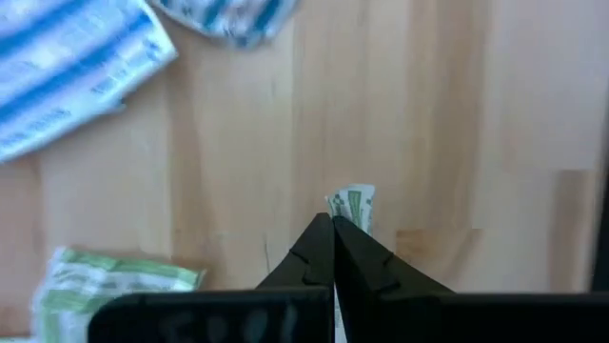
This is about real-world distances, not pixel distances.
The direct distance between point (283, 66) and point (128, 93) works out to 5.5 cm.
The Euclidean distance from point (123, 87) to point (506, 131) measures 14.7 cm.
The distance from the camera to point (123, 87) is 10.2 cm.
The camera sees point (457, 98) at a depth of 12.2 cm.
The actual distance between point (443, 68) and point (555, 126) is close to 5.7 cm.
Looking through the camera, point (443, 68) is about 12.0 cm away.
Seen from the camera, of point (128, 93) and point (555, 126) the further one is point (555, 126).
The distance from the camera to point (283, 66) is 11.3 cm.
